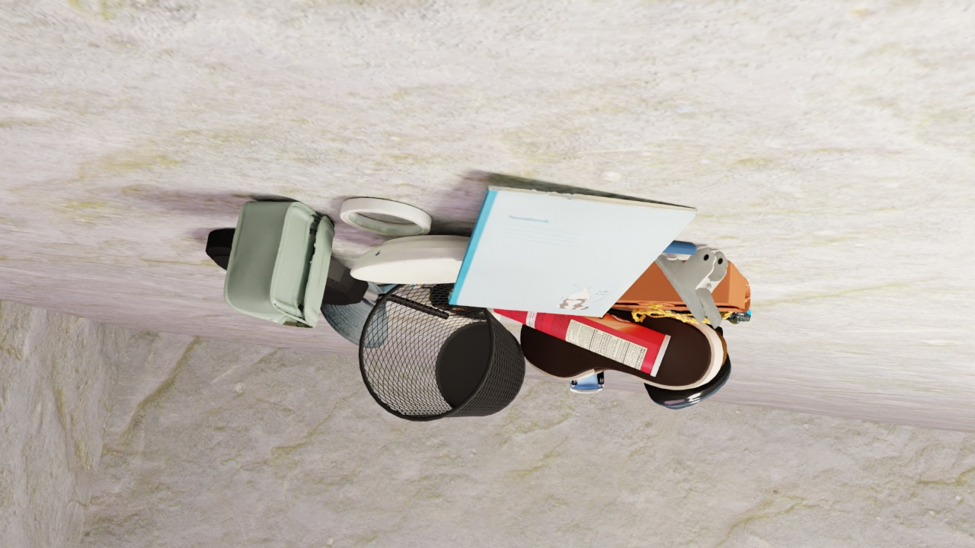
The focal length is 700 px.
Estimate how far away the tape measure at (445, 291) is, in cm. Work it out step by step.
Edge pixels: (429, 290), (485, 309)
Real span across the view: about 8.8 cm
Span in the image = sqrt((485 - 429)^2 + (309 - 290)^2) = 59 px
Distance = focal length * real span / span in the image = 700 * 8.8 / 59 = 104.4 cm
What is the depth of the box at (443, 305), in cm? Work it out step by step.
Edge pixels: (417, 285), (490, 315)
Real span across the view: about 13.2 cm
Span in the image = sqrt((490 - 417)^2 + (315 - 285)^2) = 79 px
Distance = focal length * real span / span in the image = 700 * 13.2 / 79 = 117.0 cm
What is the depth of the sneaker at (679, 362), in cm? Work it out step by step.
Edge pixels: (523, 353), (726, 353)
Real span across the view: about 27.7 cm
Span in the image = 726 - 523 = 203 px
Distance = focal length * real span / span in the image = 700 * 27.7 / 203 = 95.5 cm
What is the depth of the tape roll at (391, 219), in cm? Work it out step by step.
Edge pixels: (340, 209), (430, 225)
Real span across the view: about 9.5 cm
Span in the image = sqrt((430 - 340)^2 + (225 - 209)^2) = 91 px
Distance = focal length * real span / span in the image = 700 * 9.5 / 91 = 73.1 cm
